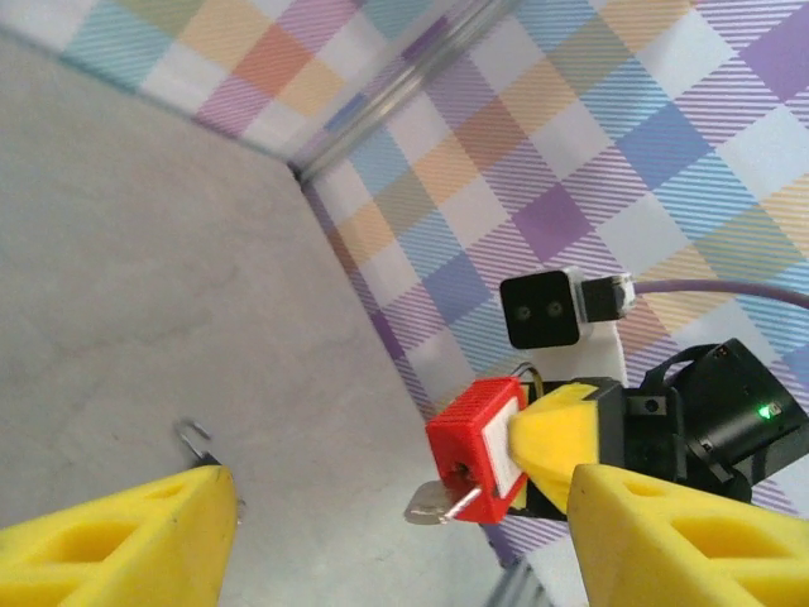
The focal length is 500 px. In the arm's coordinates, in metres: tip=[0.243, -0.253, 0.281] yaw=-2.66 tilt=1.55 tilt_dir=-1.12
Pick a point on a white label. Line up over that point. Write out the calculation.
White label: pixel (496, 430)
Going straight down, the gripper lands: below the picture
Gap right in the picture: about 0.061 m
Gap up in the picture: about 0.072 m
Picture right, in the arm's axes = (cos(yaw), sin(yaw)) = (cos(-2.66), sin(-2.66)) = (-0.886, -0.463)
Picture up, in the arm's axes = (-sin(yaw), cos(yaw)) = (0.463, -0.886)
Move = gap right * picture right + gap up * picture up = 0.061 * (-0.886, -0.463) + 0.072 * (0.463, -0.886) = (-0.021, -0.092) m
Goal = tip + move = (0.243, -0.253) + (-0.021, -0.092) = (0.222, -0.345) m
Length of the move = sqrt((-0.021)^2 + (-0.092)^2) = 0.094 m
Already lined up (within 0.02 m)? 0.094 >= 0.02, so no
